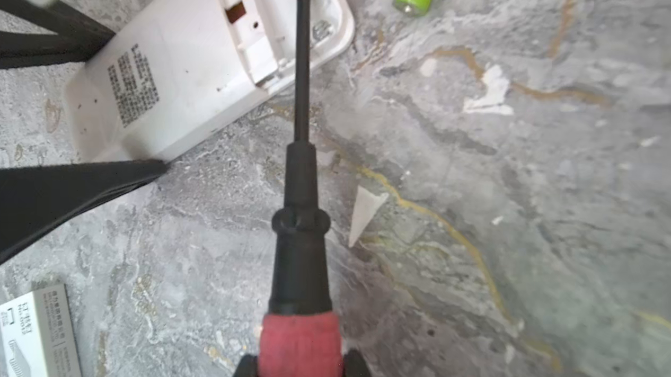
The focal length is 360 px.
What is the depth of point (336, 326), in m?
0.086
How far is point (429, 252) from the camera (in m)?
0.107
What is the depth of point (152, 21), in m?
0.134
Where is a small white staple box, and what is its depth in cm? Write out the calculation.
Position in the image: (42, 361)
Edge pixels: (6, 365), (77, 353)
Apparent size = √((77 − 6)² + (365 − 353)²) = 72 px
True size ≈ 3.3 cm
Distance = focal length × true size / apparent size = 360 × 3.3 / 72 = 16.5 cm
